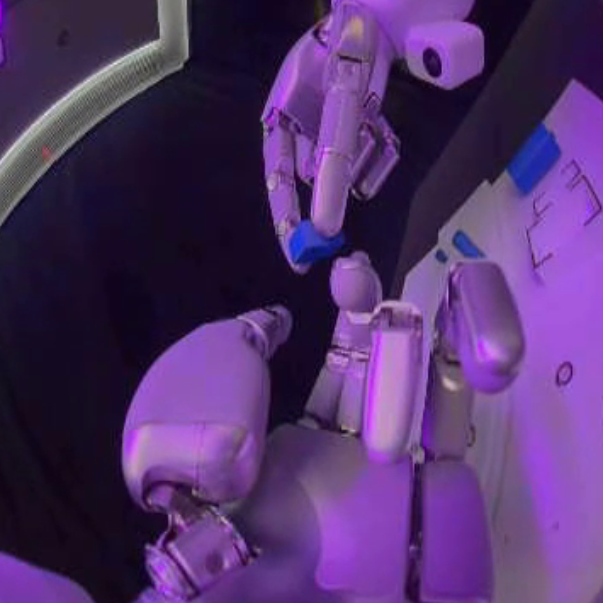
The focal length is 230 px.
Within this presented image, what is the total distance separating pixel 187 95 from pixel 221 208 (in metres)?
0.60

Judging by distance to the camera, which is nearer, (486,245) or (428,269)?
(486,245)

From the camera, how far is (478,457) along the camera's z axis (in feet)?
0.39

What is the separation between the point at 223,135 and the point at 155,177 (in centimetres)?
29.8

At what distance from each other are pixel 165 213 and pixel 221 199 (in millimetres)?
191

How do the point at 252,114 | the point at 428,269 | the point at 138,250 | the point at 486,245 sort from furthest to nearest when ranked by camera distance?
the point at 252,114 > the point at 138,250 > the point at 428,269 > the point at 486,245

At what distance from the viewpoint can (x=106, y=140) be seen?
67.5 centimetres

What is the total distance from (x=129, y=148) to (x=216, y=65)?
1.934ft

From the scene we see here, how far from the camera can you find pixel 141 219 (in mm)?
623

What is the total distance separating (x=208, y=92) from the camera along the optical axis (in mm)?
854

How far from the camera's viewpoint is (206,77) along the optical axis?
2.914 feet

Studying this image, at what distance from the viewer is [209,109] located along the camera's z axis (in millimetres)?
822

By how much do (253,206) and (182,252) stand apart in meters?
0.26

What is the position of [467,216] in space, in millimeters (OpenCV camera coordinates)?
(224, -89, 256)

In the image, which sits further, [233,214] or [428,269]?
[233,214]

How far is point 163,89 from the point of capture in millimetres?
821

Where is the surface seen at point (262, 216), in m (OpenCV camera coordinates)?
(-0.126, -0.221, 0.724)

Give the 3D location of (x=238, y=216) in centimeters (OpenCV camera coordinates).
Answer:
(-20.1, -21.8, 70.6)

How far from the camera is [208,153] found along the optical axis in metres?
0.75

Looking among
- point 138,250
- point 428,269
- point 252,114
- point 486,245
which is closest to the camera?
point 486,245

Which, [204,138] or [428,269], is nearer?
[428,269]

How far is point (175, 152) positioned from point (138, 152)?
0.17m

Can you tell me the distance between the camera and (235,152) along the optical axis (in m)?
0.78
